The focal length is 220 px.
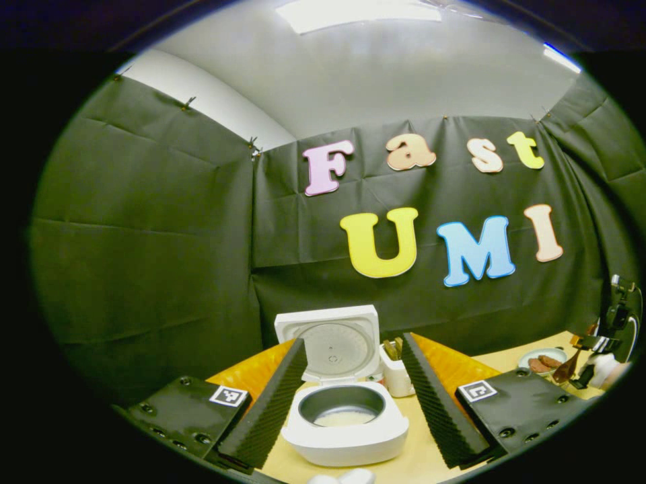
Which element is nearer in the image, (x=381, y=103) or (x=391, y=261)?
(x=391, y=261)

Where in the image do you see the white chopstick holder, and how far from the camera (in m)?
(396, 378), 0.533 m

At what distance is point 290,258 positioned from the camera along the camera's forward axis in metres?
1.092

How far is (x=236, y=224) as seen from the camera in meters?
1.115

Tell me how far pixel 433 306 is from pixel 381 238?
43.3cm

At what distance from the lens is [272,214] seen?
118.6 cm

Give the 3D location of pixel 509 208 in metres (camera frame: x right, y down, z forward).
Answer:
(0.904, -0.192, 0.746)

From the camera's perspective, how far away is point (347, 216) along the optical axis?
1.034m

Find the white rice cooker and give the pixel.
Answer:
[344, 431]

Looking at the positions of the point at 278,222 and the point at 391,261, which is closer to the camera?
the point at 391,261

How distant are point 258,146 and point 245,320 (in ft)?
4.352

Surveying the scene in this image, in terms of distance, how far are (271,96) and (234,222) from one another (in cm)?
220.1

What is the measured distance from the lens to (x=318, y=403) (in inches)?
17.35

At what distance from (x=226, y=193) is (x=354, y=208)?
0.691 meters

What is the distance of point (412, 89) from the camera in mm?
1727

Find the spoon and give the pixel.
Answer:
[568,368]

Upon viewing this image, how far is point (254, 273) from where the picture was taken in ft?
3.748

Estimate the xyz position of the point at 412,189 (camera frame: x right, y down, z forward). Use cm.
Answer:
(42.6, -28.8, 94.0)

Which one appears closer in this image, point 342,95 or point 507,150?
point 507,150

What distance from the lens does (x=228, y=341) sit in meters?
0.856
